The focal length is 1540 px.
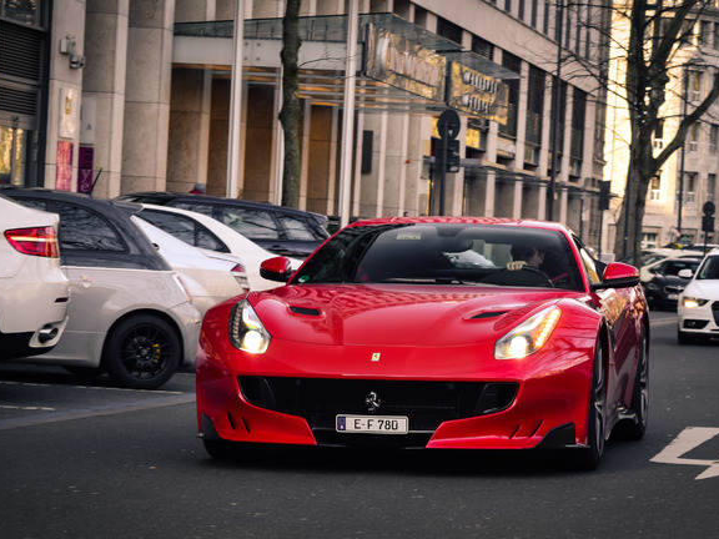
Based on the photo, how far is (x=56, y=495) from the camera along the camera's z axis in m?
6.66

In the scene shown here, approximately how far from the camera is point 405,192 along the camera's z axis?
51.6 meters

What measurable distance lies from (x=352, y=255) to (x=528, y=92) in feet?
184

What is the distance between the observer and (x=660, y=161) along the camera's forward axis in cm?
3920

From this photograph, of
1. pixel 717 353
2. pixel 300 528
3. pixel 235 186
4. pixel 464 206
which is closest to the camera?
pixel 300 528

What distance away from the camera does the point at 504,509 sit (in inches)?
256

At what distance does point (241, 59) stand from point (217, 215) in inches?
550

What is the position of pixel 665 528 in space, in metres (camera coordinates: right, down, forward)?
(1.22, 1.03, 6.13)

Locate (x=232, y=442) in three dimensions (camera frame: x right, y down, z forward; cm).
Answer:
(-63, 85, 763)

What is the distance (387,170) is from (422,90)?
46.5 ft

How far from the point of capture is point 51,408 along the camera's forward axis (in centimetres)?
1065

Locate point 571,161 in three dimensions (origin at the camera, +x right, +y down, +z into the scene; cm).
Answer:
(998, -509, 7285)

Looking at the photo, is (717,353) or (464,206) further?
(464,206)

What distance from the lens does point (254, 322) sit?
7.62 metres

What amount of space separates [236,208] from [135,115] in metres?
16.7

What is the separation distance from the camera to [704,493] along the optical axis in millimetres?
7094

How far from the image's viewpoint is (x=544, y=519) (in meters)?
6.28

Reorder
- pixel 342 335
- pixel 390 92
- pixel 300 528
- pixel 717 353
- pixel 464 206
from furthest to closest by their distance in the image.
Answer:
1. pixel 464 206
2. pixel 390 92
3. pixel 717 353
4. pixel 342 335
5. pixel 300 528

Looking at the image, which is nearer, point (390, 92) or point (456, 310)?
point (456, 310)

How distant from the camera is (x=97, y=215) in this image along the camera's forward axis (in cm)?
1224

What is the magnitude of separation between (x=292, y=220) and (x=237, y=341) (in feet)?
36.9

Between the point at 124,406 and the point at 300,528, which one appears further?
the point at 124,406

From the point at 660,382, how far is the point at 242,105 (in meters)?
25.7
